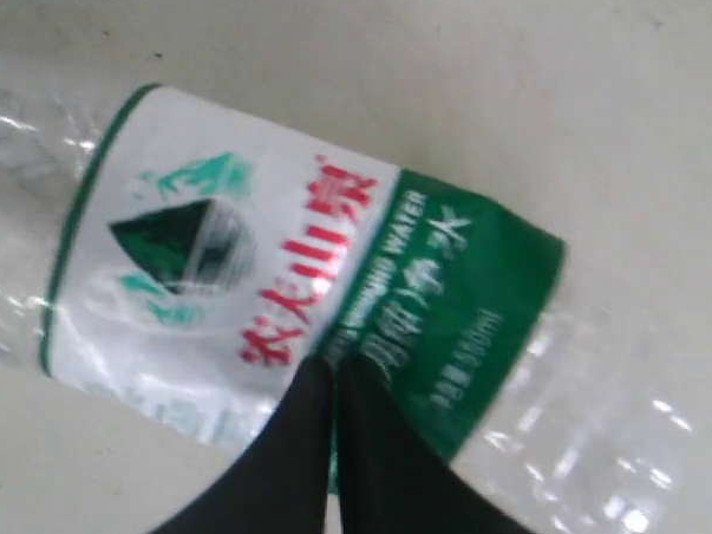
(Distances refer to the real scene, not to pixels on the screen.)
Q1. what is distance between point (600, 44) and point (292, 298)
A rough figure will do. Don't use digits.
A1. nine centimetres

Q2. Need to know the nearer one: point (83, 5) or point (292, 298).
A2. point (292, 298)

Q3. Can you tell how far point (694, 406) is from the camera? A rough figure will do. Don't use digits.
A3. sixteen centimetres

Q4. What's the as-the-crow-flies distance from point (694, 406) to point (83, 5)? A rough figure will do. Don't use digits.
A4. nineteen centimetres

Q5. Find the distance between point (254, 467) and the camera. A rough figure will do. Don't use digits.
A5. eight centimetres

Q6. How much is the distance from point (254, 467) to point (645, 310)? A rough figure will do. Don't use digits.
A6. twelve centimetres

